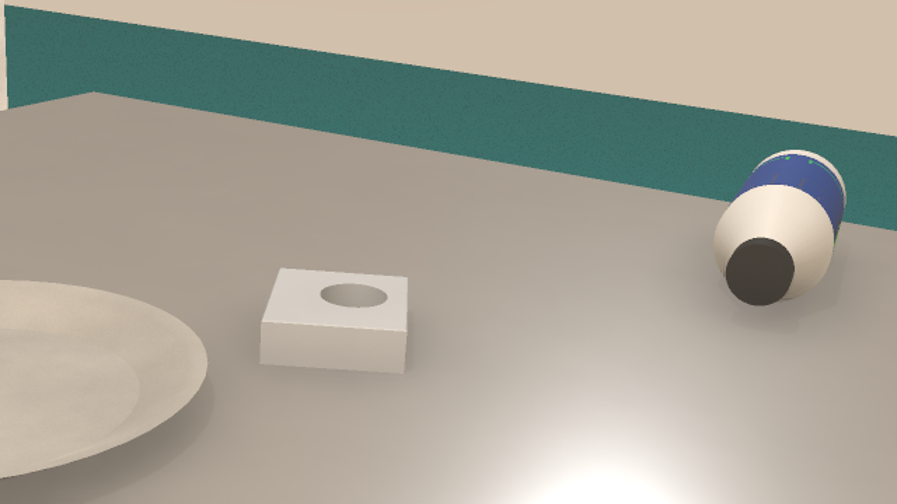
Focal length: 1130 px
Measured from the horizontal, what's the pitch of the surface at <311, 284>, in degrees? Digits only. 0
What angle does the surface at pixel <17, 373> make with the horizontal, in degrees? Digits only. 0
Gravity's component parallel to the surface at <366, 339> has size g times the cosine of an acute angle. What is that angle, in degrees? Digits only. 0
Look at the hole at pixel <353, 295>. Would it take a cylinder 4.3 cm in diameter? no
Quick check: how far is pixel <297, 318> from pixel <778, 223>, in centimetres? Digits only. 24.2
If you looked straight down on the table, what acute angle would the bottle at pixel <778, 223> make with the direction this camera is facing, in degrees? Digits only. 20
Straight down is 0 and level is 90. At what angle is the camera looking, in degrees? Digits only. 72
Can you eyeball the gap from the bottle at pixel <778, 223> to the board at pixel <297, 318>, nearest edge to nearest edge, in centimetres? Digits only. 15.0
